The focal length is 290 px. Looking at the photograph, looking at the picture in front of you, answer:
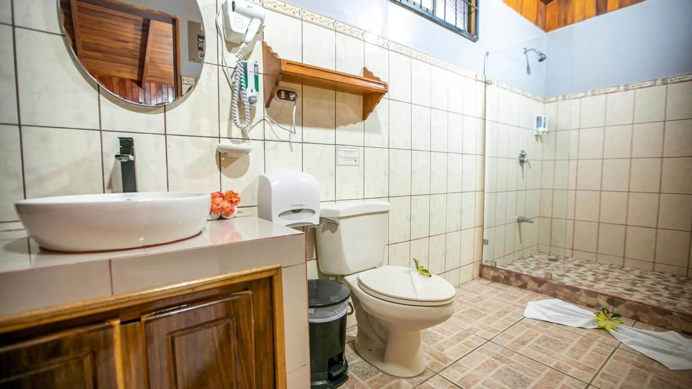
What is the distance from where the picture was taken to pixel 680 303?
1784 millimetres

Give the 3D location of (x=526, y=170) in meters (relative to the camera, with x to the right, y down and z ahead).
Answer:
(1.69, -0.23, 2.75)

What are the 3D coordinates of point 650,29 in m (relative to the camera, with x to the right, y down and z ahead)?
(2.49, -1.35, 2.40)

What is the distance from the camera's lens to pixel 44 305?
1.93ft

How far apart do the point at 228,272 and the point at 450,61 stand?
2172mm

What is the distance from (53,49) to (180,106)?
384 mm

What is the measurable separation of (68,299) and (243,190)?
770mm

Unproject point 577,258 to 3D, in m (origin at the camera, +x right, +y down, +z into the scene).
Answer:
(2.23, 0.62, 2.83)

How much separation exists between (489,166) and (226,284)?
240 centimetres

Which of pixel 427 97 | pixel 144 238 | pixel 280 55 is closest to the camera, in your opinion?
pixel 144 238

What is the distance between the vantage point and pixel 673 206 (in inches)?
92.2

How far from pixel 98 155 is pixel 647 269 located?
3.78 m

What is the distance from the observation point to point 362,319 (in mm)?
1543

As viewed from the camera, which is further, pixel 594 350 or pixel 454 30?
pixel 454 30

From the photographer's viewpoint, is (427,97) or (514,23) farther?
(514,23)

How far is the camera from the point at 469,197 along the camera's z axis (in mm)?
2445

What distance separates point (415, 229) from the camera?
205 centimetres

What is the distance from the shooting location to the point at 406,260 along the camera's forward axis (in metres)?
2.00

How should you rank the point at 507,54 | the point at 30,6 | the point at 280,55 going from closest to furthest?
1. the point at 30,6
2. the point at 280,55
3. the point at 507,54

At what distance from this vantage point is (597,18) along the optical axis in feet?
8.69

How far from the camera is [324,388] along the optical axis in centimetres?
126

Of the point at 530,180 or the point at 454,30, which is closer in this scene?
the point at 454,30

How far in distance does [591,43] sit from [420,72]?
6.38ft
